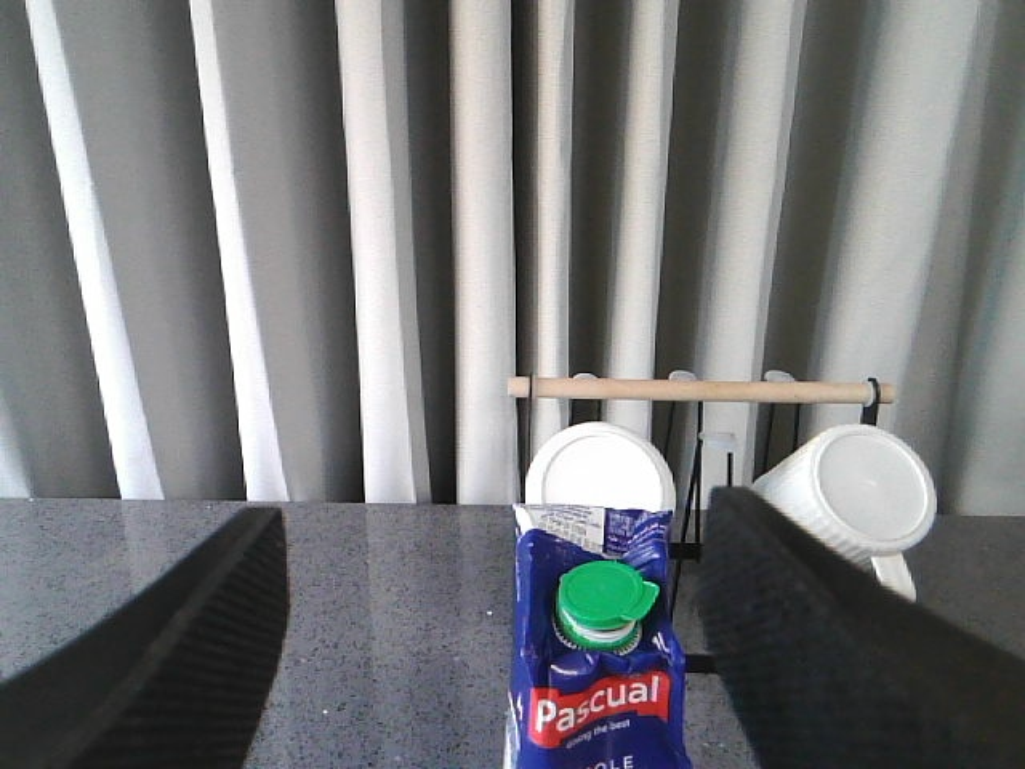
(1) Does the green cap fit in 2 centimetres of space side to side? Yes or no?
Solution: no
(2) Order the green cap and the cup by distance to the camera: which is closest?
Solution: the green cap
